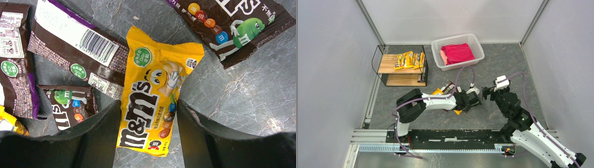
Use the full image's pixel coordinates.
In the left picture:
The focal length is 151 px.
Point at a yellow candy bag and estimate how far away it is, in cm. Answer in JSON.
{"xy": [154, 101], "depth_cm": 12.6}
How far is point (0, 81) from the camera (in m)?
0.161
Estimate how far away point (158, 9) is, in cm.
13.0
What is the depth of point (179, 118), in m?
0.134
